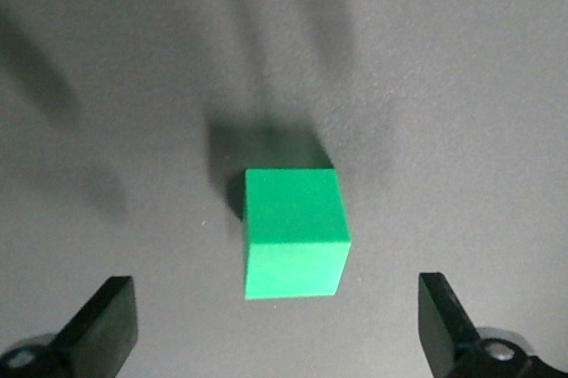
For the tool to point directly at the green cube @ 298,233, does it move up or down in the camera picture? up
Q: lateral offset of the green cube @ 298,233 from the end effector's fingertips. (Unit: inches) right by 0.3 inches
